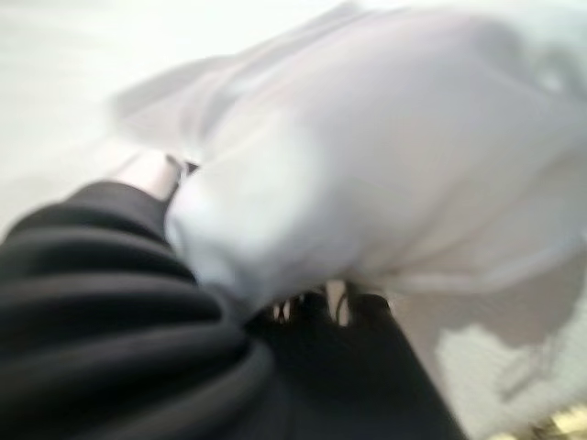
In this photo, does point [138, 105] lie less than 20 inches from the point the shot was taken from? Yes.
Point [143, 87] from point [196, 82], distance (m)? 0.055
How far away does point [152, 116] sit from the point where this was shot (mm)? 238
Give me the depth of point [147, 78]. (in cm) 28.0
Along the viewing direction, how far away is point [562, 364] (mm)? 267
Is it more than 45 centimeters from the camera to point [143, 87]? No.
